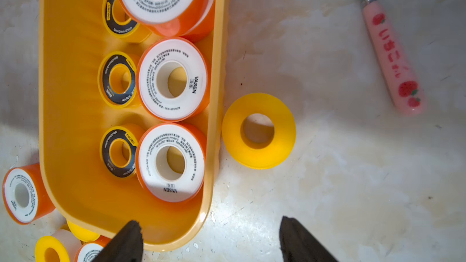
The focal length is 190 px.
What's the remaining forward stroke to the pink handle at x=391, y=72? Roughly 80 millimetres.
Tell me the along-axis distance from the gripper's tips to the yellow spool at x=259, y=131. Roughly 95 millimetres.
how to center the jaws on the pink handle at x=391, y=72? left or right, up or down, how much 130 millimetres right, 54 millimetres up.
Please say if the yellow spool at x=259, y=131 is on the left or right of the tool. Right.
